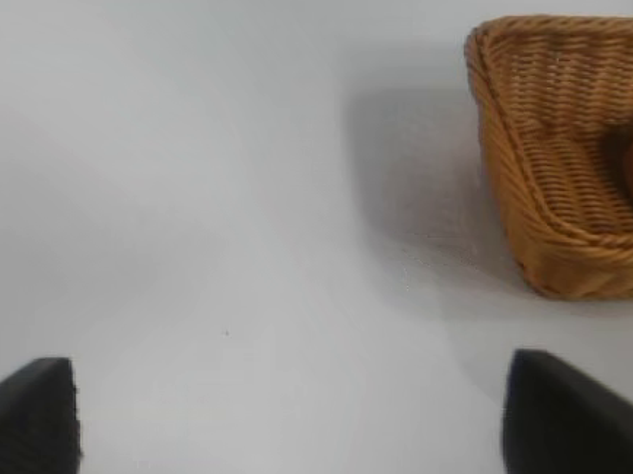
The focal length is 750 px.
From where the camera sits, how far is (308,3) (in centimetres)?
63.7

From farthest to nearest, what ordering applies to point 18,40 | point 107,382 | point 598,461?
point 18,40 → point 107,382 → point 598,461

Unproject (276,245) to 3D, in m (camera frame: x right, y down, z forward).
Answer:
(-0.025, 0.005, 0.462)

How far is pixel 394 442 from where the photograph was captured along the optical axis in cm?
38.3

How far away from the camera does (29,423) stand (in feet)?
0.333

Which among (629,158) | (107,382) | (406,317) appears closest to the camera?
(107,382)

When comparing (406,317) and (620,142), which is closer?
(406,317)

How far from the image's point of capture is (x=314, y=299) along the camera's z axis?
0.437 meters

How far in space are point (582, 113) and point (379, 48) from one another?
0.163 meters

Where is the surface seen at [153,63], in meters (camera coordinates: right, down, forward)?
(-0.123, -0.131, 0.571)

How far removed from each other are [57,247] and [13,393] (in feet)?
1.203

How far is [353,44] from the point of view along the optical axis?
0.605 metres

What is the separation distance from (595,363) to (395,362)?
111 millimetres

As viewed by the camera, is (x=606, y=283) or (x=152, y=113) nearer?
(x=606, y=283)

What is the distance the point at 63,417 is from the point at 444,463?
11.63 inches

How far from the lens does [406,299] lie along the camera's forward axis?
1.451ft

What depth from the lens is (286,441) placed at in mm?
378

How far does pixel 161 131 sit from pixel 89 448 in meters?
0.235

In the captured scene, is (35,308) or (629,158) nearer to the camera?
(35,308)

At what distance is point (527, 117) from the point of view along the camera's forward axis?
21.13 inches

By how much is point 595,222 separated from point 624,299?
58 millimetres

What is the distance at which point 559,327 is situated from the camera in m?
0.437

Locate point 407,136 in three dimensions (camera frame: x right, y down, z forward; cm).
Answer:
(6.4, -7.1, 53.6)
